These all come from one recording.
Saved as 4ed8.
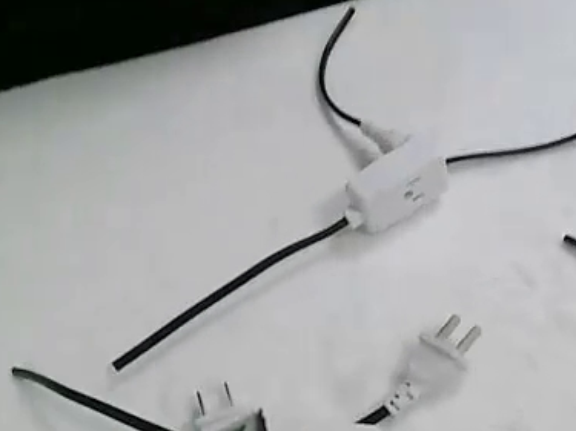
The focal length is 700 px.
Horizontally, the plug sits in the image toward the right.
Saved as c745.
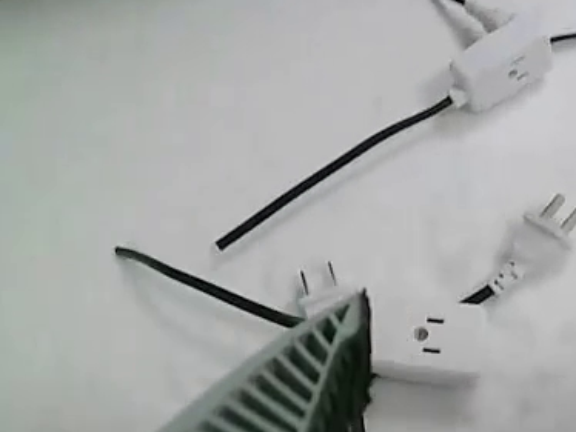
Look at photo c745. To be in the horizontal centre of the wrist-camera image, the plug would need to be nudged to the left.
